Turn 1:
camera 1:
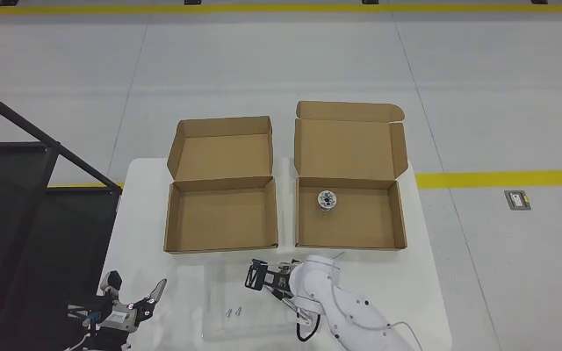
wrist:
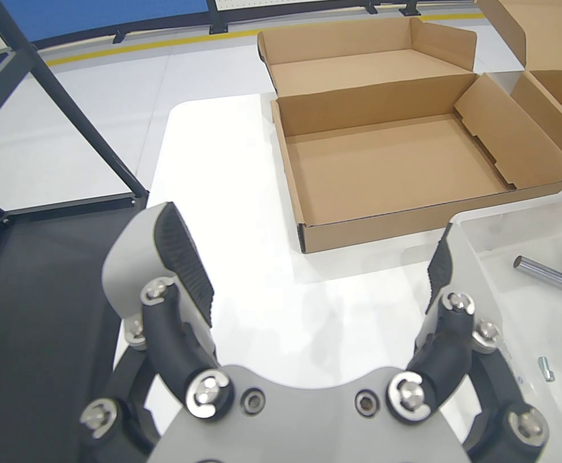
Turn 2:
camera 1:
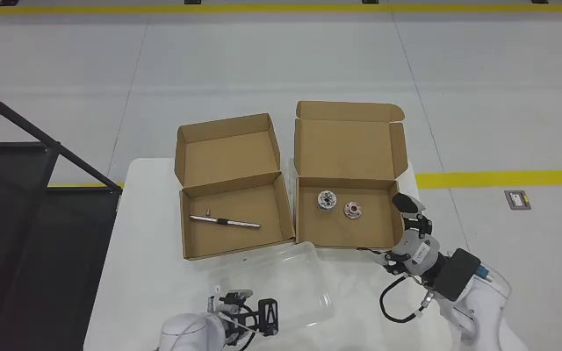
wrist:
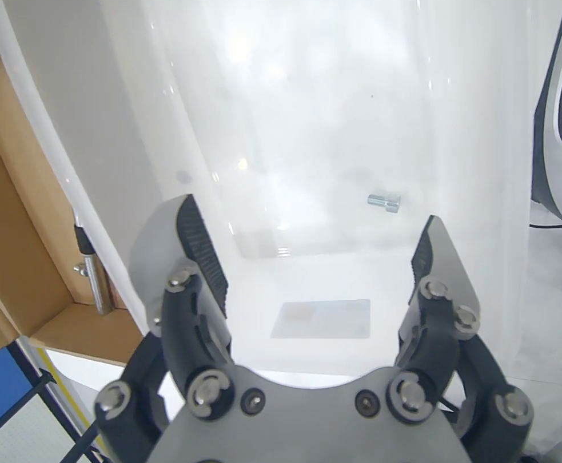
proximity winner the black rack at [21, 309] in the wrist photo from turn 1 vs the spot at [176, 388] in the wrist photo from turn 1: spot at [176, 388] in the wrist photo from turn 1
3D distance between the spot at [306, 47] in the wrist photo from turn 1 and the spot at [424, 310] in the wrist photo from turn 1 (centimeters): 47.1
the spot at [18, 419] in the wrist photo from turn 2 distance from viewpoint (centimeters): 177.0
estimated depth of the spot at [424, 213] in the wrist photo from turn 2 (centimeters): 17.9
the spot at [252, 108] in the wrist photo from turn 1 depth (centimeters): 46.6
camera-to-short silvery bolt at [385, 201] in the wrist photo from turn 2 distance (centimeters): 18.3
